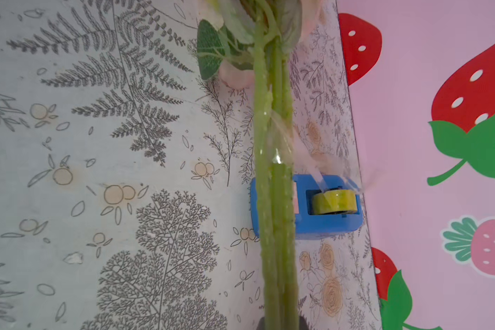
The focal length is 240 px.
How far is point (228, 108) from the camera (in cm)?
21.7
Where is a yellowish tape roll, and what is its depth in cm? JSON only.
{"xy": [336, 201], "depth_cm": 21.6}
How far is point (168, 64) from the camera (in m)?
0.184
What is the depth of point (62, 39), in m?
0.139
